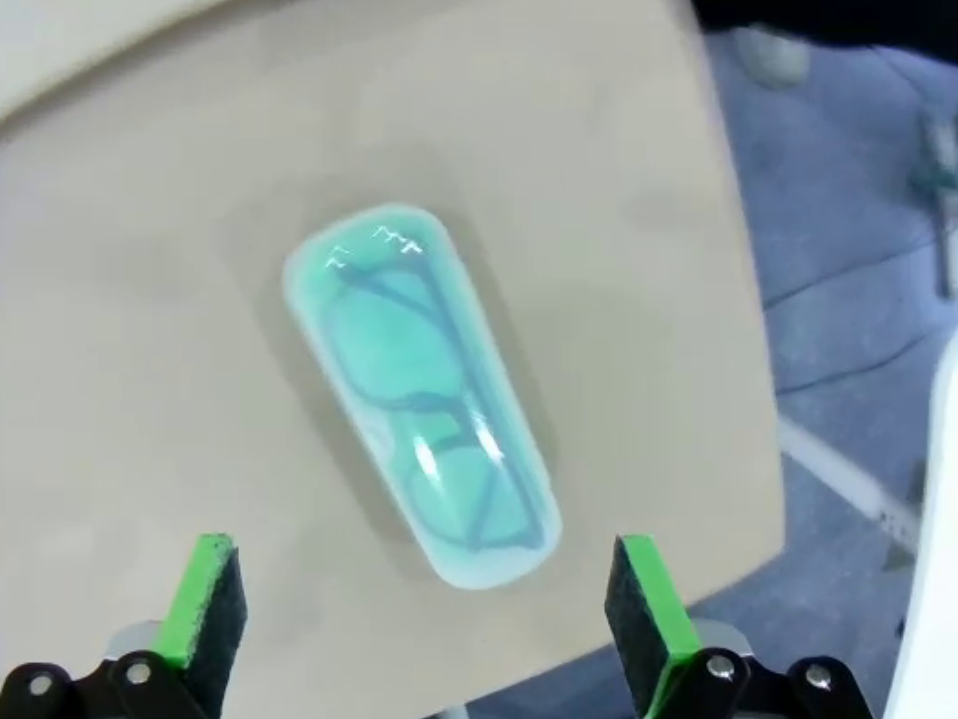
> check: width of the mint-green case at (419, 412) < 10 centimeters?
Yes.
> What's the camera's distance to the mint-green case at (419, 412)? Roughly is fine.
10 inches.
